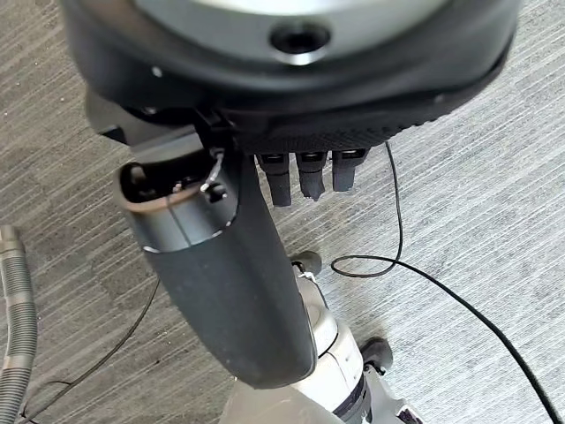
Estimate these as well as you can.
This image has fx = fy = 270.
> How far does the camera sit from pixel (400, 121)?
Somewhere near 6.5 centimetres.
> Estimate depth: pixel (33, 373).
I'd say 56.8 centimetres.
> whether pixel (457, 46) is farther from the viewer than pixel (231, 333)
no
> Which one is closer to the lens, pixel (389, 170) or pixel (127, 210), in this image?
Pixel (127, 210) is closer.
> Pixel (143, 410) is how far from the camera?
Depth: 57.0 centimetres.
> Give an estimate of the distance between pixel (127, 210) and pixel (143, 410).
Roughly 69.6 centimetres in a straight line.
